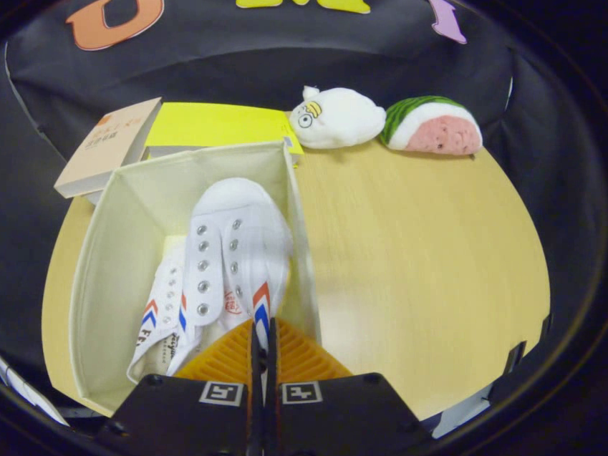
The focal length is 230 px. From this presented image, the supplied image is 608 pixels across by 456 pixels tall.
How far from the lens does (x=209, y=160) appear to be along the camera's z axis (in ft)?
0.648

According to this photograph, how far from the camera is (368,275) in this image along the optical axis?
0.985ft

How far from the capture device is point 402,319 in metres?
0.265

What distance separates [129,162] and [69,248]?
23.7 cm

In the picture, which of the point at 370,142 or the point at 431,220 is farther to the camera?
the point at 370,142

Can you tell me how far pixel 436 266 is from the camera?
0.315 meters

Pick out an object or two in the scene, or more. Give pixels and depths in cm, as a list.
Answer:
- wooden table [416,263]: 31.5 cm
- storage box [116,250]: 17.0 cm

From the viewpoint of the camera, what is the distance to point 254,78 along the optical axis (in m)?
0.478

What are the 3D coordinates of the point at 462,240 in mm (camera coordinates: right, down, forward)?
(296, 25, 350)

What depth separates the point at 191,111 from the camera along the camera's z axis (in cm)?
34.2

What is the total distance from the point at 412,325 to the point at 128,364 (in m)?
0.347

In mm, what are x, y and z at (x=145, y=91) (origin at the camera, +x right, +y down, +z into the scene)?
(-407, -432, 401)

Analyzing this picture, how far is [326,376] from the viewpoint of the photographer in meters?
0.078

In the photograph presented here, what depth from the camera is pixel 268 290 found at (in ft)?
0.431

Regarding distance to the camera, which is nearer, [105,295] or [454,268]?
[105,295]

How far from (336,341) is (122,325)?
9.51 inches

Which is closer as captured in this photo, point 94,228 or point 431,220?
point 94,228

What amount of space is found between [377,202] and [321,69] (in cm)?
46.6
